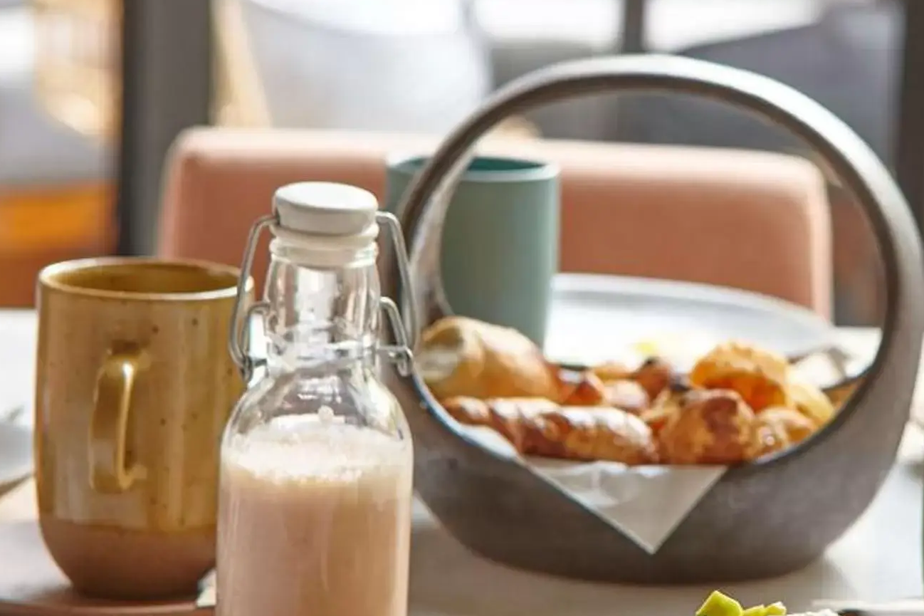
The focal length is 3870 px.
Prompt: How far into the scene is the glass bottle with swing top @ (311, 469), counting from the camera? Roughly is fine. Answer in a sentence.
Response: The z-distance from the camera to the glass bottle with swing top @ (311, 469) is 1.3 m.

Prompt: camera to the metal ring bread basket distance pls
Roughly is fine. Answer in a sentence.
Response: In camera coordinates, the metal ring bread basket has a depth of 1.5 m.

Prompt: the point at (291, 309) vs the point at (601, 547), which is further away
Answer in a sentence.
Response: For the point at (291, 309) versus the point at (601, 547), the deeper object is the point at (601, 547).

